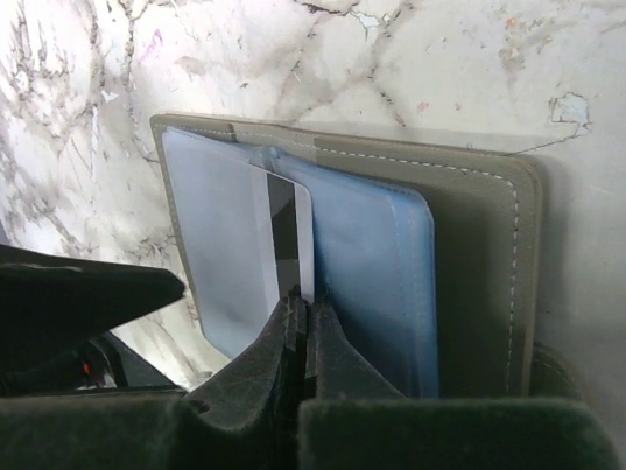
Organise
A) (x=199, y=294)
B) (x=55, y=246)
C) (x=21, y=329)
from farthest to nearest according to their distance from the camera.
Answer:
(x=55, y=246) > (x=199, y=294) > (x=21, y=329)

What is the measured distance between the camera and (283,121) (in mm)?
146

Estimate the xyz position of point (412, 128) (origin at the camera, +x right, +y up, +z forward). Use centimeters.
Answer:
(2.2, 2.4, 11.2)

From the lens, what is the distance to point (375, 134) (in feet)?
0.396

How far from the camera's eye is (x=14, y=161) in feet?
1.487

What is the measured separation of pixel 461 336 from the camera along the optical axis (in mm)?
114

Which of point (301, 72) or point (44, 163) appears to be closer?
point (301, 72)

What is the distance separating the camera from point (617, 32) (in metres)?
0.076

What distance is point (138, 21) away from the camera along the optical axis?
0.626ft

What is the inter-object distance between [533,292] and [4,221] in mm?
682

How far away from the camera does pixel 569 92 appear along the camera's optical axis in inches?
3.32

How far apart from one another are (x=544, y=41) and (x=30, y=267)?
15.0cm

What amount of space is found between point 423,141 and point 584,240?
0.039 m

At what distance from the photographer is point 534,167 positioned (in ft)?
0.306

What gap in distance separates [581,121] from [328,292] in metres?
0.075

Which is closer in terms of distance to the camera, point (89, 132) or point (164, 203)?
point (164, 203)

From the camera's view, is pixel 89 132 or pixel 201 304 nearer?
pixel 201 304

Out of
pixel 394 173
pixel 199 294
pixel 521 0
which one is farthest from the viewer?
pixel 199 294

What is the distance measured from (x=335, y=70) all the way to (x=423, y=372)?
0.075 metres

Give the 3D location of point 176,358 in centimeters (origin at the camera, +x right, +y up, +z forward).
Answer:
(-8.0, -7.3, 30.0)

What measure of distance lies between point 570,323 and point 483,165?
36mm

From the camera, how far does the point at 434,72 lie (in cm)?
10.3

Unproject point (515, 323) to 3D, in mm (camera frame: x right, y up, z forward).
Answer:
(42, -18, 102)
